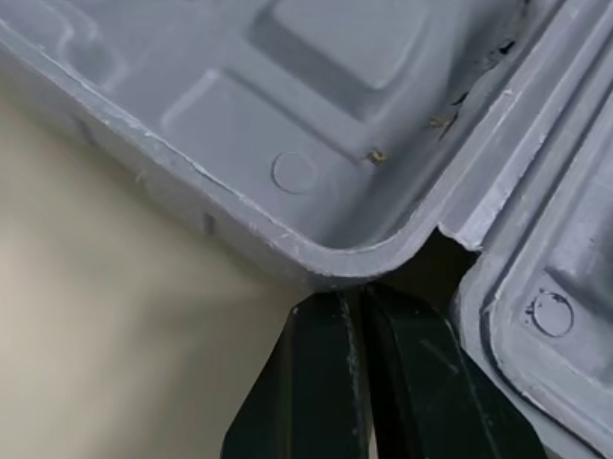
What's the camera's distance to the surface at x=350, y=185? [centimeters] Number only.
10.7
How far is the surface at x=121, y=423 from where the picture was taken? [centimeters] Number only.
9.5
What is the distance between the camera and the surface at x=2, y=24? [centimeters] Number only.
8.0
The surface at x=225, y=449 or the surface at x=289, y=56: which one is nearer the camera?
surface at x=225, y=449
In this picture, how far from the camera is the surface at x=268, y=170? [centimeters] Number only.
10.5
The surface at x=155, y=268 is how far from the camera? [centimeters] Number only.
10.5
